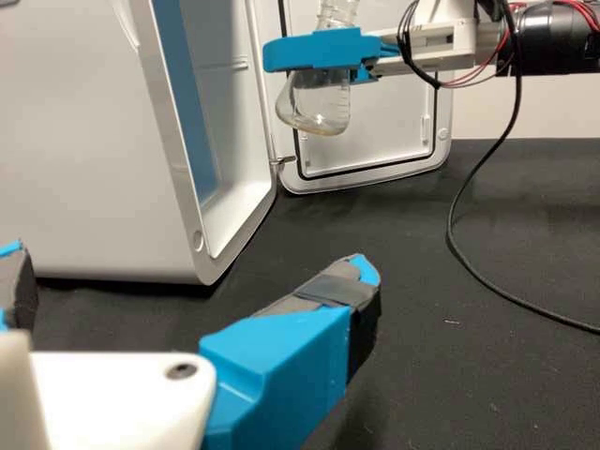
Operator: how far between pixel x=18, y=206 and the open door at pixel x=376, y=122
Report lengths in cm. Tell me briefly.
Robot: The distance is about 43.0 cm.
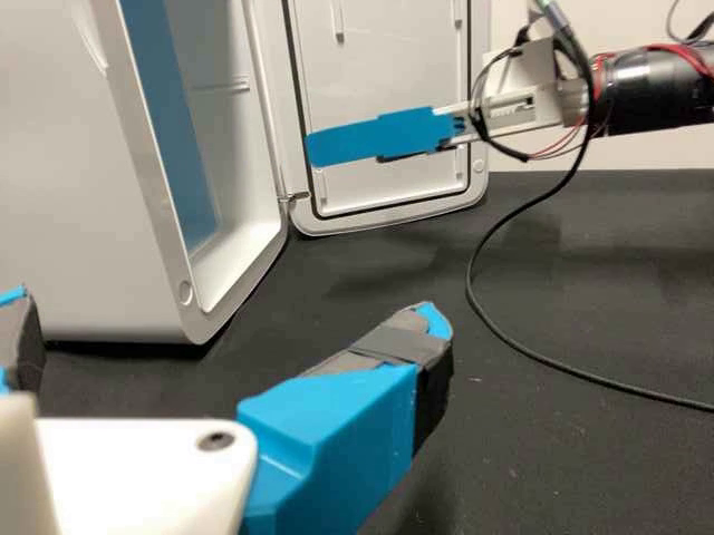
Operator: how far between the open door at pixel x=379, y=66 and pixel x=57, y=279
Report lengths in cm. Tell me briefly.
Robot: The distance is about 38.6 cm.
